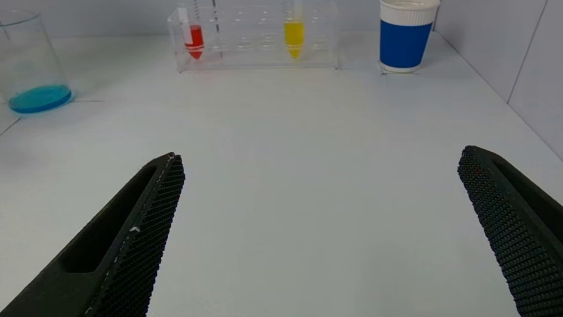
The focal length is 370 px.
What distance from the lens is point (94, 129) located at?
427mm

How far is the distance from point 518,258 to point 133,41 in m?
0.71

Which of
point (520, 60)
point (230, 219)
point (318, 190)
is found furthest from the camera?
point (520, 60)

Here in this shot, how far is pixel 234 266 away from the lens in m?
0.26

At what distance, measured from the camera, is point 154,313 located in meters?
0.23

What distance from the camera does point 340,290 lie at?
0.24 m

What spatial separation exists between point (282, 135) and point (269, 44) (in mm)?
243

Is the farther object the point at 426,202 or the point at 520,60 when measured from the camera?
the point at 520,60

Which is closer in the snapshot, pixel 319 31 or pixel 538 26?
pixel 538 26

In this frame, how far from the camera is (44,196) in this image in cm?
33.2

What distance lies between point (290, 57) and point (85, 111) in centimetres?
28.5

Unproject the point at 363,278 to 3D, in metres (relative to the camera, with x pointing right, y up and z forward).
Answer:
(0.056, -0.083, 0.246)

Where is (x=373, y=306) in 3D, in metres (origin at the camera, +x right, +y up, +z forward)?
(0.059, -0.095, 0.228)

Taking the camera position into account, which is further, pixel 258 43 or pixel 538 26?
pixel 258 43

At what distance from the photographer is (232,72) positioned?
1.775 feet

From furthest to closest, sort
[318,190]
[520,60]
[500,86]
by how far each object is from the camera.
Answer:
[500,86] → [520,60] → [318,190]

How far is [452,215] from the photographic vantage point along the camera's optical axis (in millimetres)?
290

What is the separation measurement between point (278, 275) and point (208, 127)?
8.62 inches

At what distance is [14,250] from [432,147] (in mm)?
379

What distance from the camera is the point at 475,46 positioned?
0.52 meters

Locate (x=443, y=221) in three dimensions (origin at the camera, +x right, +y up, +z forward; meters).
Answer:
(0.130, -0.050, 0.286)

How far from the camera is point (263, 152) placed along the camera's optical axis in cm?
37.5

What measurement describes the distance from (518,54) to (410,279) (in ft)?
1.07
